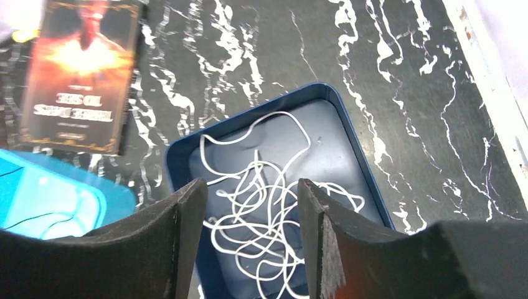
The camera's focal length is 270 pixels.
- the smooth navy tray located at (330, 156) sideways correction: 8.0 cm to the right.
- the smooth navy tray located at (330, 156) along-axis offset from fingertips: 10.2 cm.
